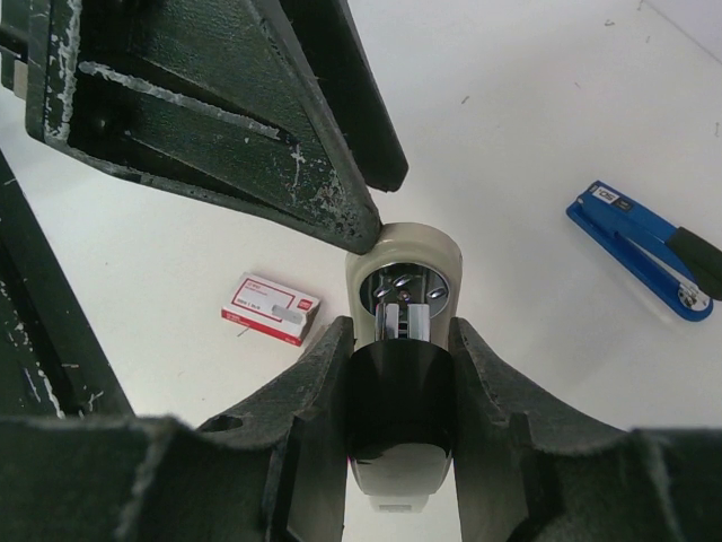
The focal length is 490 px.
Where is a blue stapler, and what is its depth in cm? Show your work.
Pixel: (678, 264)
Endpoints: (590, 187), (721, 299)
Apparent span = sqrt((721 - 590)**2 + (299 - 187)**2) = 172 px
True span ~ 13.9 cm
Depth = focal length * true span / apparent span = 490 * 13.9 / 172 = 39.6 cm
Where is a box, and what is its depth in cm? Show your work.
Pixel: (270, 307)
Endpoints: (232, 293), (310, 323)
Apparent span = sqrt((310 - 232)**2 + (323 - 293)**2) = 84 px
True span ~ 6.7 cm
Depth = focal length * true span / apparent span = 490 * 6.7 / 84 = 39.1 cm
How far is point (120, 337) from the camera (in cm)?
37.8
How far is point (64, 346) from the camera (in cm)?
37.5
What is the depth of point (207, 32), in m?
0.113
